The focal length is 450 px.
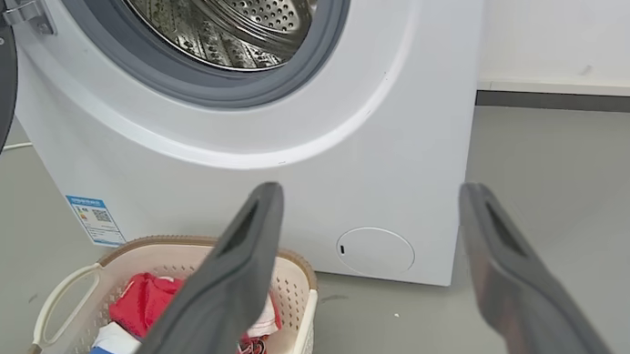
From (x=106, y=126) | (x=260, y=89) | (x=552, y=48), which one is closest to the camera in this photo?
(x=260, y=89)

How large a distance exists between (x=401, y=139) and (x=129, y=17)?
379 millimetres

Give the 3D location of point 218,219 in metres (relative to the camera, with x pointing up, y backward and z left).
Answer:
(-0.063, -0.677, 0.142)

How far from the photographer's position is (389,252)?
0.636m

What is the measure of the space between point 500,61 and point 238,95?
718 mm

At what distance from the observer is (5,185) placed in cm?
105.0

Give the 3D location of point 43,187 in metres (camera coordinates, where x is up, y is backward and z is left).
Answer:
(-0.021, -1.024, 0.585)

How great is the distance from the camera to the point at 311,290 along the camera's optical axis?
1.748 feet

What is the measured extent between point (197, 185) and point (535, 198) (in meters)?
0.612

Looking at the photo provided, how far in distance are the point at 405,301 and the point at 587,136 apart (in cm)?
61.2

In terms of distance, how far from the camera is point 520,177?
87.3 cm

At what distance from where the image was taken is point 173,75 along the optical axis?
57.0 cm

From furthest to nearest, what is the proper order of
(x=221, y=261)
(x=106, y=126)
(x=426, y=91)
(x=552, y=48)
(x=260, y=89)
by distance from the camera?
(x=552, y=48) → (x=106, y=126) → (x=260, y=89) → (x=426, y=91) → (x=221, y=261)

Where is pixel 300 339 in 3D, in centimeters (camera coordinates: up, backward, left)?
(-16.8, -46.8, 1.5)

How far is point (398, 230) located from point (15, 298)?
2.105 feet

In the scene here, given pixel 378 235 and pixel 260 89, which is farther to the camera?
pixel 378 235

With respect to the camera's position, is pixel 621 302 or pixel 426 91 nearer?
pixel 426 91

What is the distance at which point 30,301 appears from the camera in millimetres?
772

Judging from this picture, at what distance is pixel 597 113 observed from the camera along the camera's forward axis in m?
1.008

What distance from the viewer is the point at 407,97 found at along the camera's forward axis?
18.47 inches

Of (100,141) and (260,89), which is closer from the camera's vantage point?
(260,89)

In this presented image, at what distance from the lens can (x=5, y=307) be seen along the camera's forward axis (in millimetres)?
773

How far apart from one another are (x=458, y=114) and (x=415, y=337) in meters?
0.341
